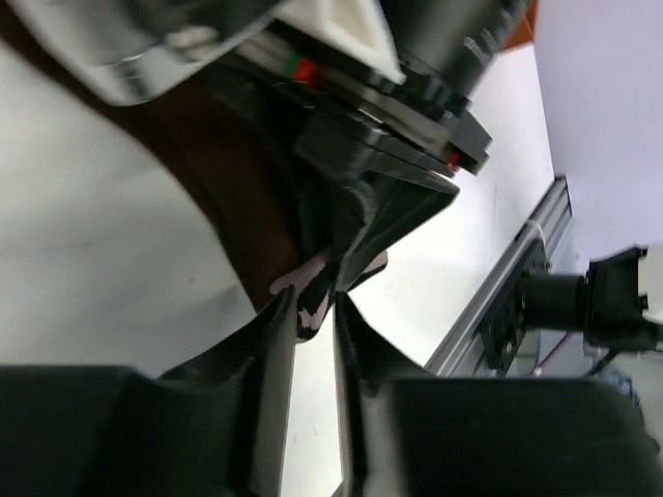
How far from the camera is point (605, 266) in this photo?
0.385 meters

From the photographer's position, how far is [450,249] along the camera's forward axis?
0.353 m

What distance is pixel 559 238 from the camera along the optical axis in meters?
0.599

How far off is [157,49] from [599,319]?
42.5 centimetres

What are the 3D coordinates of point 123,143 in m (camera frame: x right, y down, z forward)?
(-0.080, -0.042, 0.156)

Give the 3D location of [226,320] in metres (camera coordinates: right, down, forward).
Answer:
(-0.048, 0.032, 0.188)

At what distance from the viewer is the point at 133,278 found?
158 millimetres

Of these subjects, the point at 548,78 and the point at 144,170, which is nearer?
the point at 144,170

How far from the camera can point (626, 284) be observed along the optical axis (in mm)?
360

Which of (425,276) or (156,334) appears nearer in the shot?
(156,334)

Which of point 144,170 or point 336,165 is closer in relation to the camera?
point 336,165

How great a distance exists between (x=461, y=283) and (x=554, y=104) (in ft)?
1.303

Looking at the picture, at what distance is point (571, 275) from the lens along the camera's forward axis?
42.3cm

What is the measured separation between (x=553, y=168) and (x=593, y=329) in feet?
1.140

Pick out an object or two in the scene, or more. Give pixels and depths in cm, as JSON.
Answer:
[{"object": "cuff", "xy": [308, 310], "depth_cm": 18.8}]

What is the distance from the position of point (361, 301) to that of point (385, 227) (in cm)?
9.1

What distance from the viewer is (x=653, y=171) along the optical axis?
1.849ft

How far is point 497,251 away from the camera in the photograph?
43.4 centimetres
